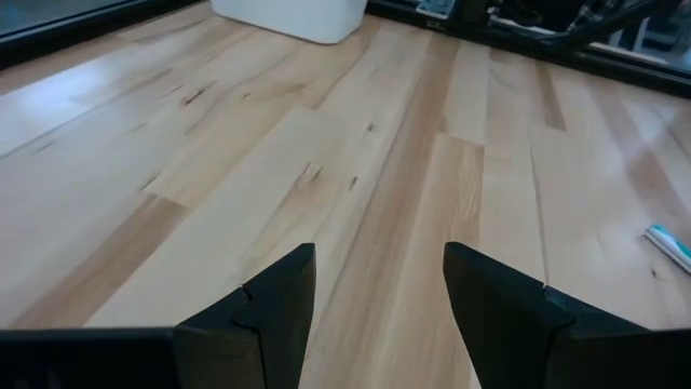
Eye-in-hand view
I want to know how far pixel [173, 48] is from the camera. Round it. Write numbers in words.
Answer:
Thirty-seven centimetres.
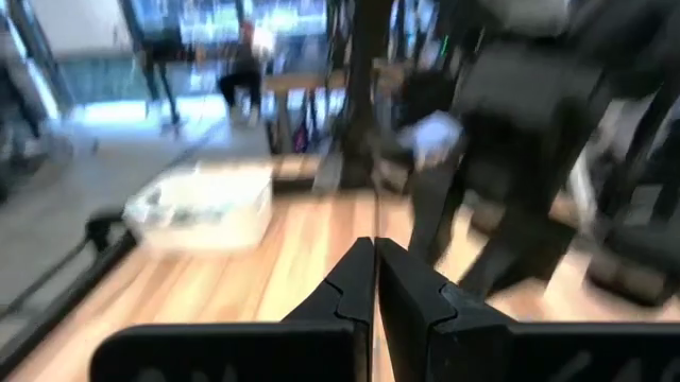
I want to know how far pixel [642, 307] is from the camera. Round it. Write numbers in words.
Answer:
Seventeen centimetres.
